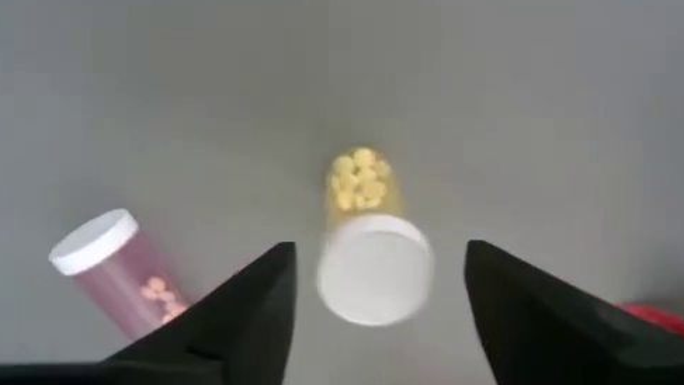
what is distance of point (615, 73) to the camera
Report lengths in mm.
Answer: 132 millimeters.
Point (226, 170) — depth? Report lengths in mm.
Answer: 155 millimeters.
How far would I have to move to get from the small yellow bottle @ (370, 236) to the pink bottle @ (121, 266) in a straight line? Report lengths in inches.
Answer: 3.8 inches.
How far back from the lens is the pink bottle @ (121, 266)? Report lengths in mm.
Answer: 147 millimeters.
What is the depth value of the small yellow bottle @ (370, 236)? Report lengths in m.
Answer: 0.088 meters.
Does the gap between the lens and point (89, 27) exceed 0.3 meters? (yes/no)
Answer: No.
